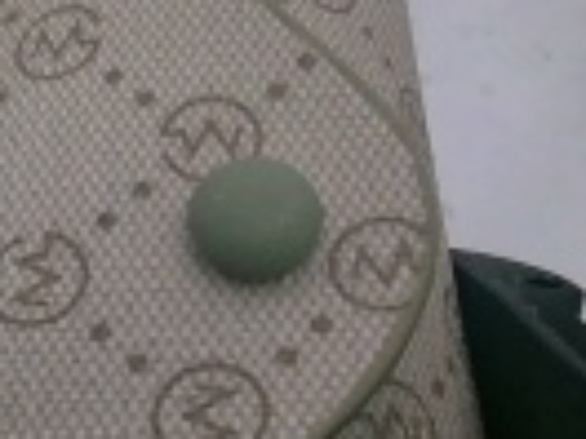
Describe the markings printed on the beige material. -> It has dark circles with zigzag, letter-like shapes inside, along with small dark squares, over a fine woven-looking texture.
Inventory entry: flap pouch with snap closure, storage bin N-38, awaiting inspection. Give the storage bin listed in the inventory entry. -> N-38
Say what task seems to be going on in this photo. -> A gripper seems to be approaching or handling a pouch-like item.
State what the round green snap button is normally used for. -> Fastening a flap shut
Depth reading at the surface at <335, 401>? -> The surface at <335, 401> has a depth from the camera of 7.8 cm.
